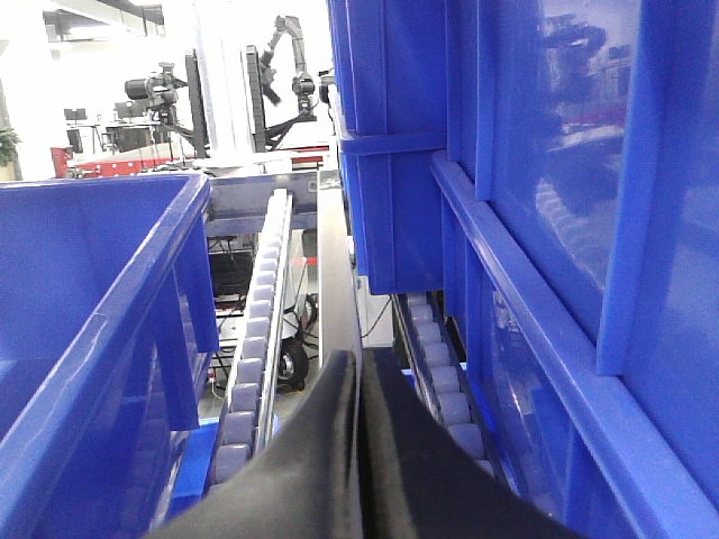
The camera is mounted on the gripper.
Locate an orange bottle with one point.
Not in this picture.

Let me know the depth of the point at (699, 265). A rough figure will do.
15 cm.

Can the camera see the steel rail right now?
Yes.

